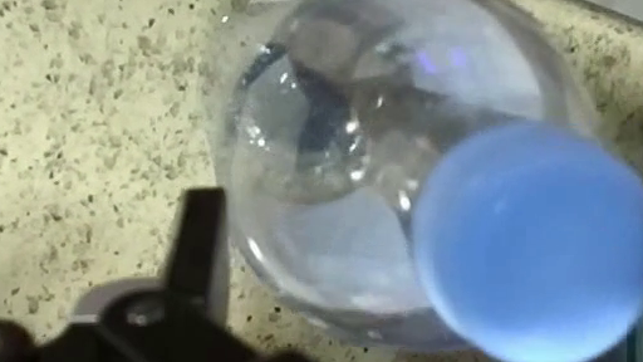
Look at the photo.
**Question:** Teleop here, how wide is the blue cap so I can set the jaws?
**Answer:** 0.034 metres

